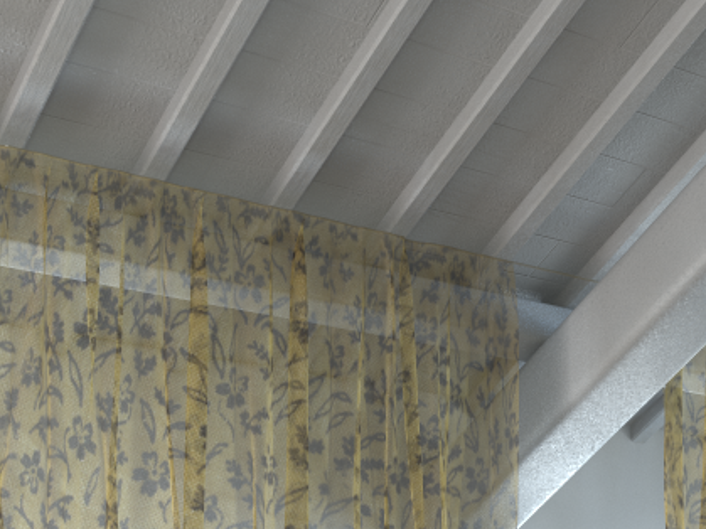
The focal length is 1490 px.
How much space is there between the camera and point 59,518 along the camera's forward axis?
9.12 m

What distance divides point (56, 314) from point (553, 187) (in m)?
5.74

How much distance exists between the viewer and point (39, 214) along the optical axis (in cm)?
929

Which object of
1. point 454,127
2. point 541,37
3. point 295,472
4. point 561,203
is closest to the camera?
point 541,37

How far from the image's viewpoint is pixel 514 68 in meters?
4.51

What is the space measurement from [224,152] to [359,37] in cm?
57

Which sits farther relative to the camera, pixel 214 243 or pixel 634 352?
pixel 214 243

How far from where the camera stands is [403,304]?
1562 centimetres

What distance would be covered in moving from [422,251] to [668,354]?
5.88 metres

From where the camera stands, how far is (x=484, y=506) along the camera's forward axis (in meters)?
10.4

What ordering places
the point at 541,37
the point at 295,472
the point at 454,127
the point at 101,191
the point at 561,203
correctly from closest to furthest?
1. the point at 541,37
2. the point at 454,127
3. the point at 561,203
4. the point at 101,191
5. the point at 295,472

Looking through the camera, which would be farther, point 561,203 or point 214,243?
point 214,243

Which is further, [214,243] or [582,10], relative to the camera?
[214,243]

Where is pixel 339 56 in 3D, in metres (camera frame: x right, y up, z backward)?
(-0.03, 0.60, -4.44)

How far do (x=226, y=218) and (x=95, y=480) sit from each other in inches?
78.0

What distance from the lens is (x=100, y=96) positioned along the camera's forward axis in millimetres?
4395

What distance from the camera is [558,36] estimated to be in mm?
4528

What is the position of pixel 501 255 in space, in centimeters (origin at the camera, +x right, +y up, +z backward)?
(51, 3, -517)

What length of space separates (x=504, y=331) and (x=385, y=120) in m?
6.11

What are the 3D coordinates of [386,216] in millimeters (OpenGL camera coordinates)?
(114, 157, -4992)

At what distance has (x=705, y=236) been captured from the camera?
181 inches

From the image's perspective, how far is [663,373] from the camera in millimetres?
4987

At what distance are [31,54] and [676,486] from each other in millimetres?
12374
